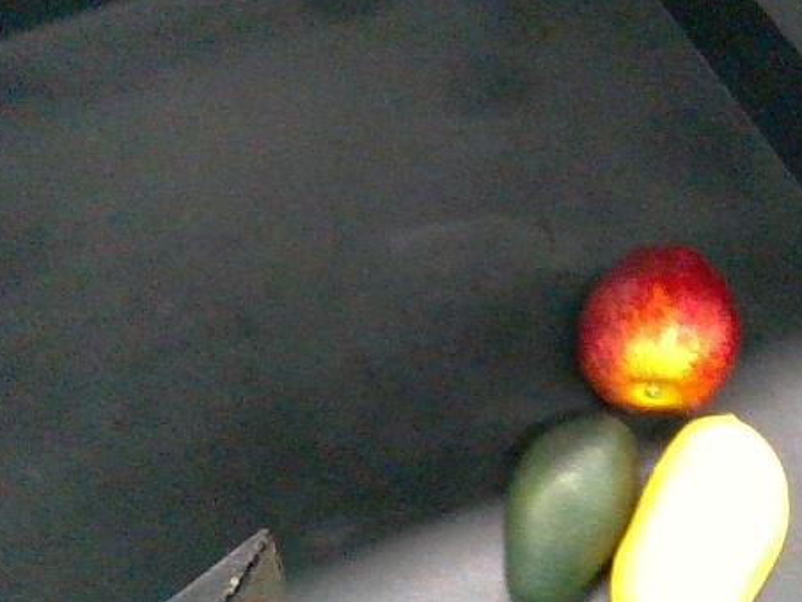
Q1. Suppose the image is a map with north at the bottom. Is the smooth yellow oval mango north of the red apple?
A1. yes

Q2. If the photo were mistakenly rotated 180 degrees and then flipped top-to-bottom, which side of centre would the smooth yellow oval mango be on, right or left?
A2. left

Q3. Does the smooth yellow oval mango come after or before the image centre in a right-to-left scan?
A3. before

